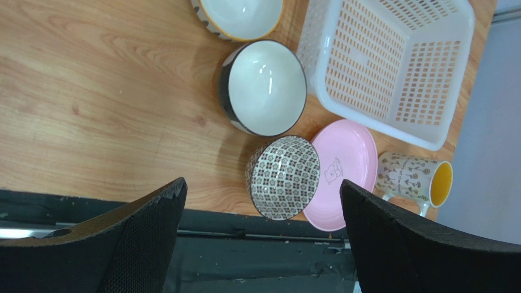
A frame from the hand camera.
Drag the pink plate at <342, 143> horizontally toward the nearest side edge of the frame. Which of its sides is at the back, right or left? -> Left.
Which way, left or right, should you tell someone standing behind the camera and facing the same way to turn so the pink plate at <342, 143> is straight ahead? -> Right.
